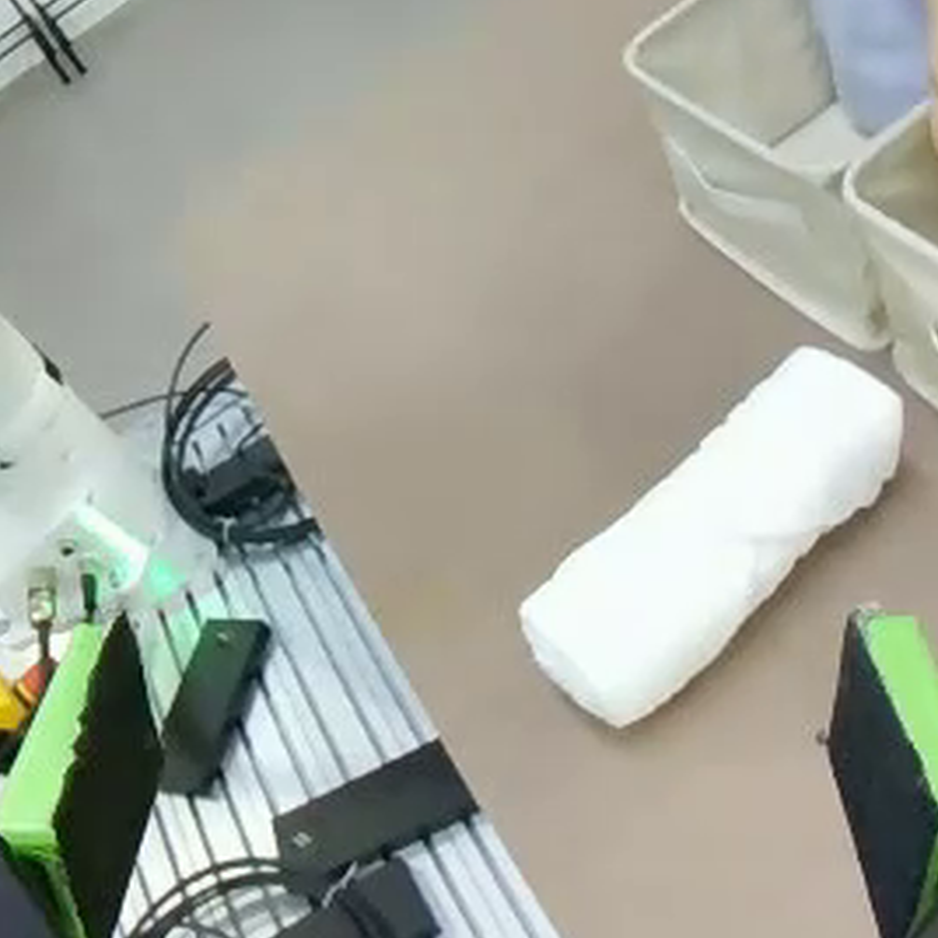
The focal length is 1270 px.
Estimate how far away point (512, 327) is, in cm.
88.3
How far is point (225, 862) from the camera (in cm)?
81.8
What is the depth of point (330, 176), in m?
1.14
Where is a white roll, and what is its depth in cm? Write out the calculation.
Position in the image: (649, 603)
Opposite edges: (561, 687), (871, 378)
Size in the image = √((871 − 561)² + (687 − 378)²) = 438 px
Actual size ≈ 21.9 cm
Depth = focal length × actual size ÷ size in the image = 1270 × 21.9 ÷ 438 = 63.5 cm
